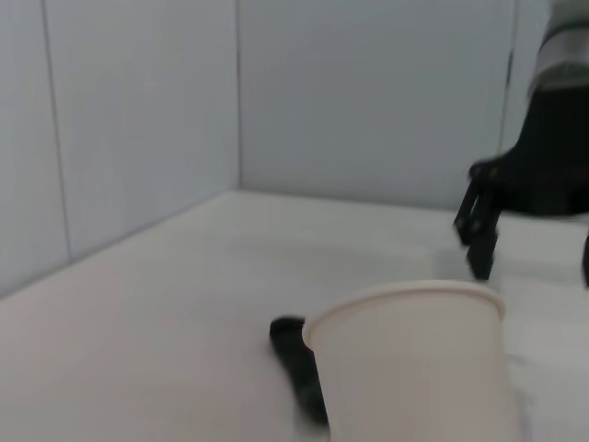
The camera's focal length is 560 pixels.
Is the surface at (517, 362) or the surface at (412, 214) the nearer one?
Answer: the surface at (517, 362)
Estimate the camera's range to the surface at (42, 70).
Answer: around 51.3cm
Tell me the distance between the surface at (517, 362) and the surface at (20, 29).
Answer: around 48.5cm
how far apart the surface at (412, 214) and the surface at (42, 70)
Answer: around 50.2cm
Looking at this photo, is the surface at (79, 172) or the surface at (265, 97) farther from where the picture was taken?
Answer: the surface at (265, 97)
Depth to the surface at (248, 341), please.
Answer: around 43.5cm
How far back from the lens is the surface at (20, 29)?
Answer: around 48.6cm
